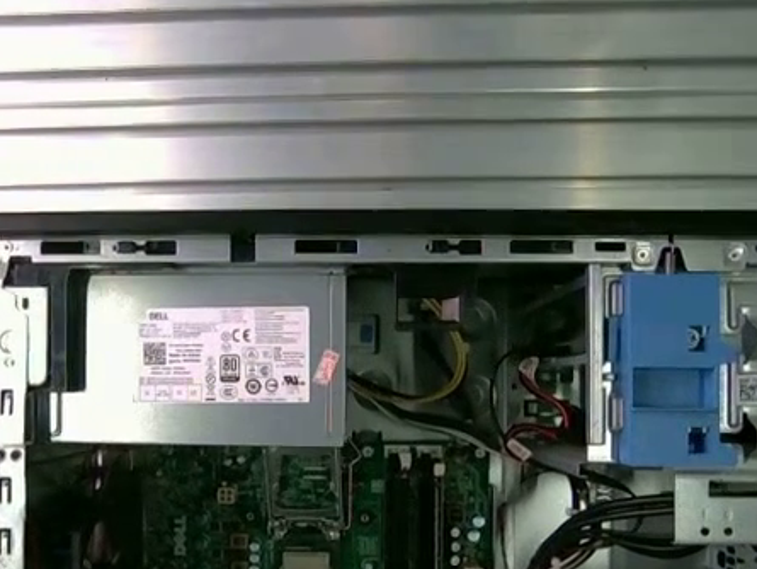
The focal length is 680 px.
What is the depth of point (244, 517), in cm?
44.2
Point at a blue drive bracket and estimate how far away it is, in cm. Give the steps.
Location: (669, 351)
Opposite edges: (671, 274), (674, 466)
Span in pixels = sqrt((674 - 671)^2 + (466 - 274)^2) = 192 px
Physical span: about 8.1 cm
Distance = focal length * physical span / span in pixels = 680 * 8.1 / 192 = 28.7 cm
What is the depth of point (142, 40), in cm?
46.6
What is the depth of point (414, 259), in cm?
28.9
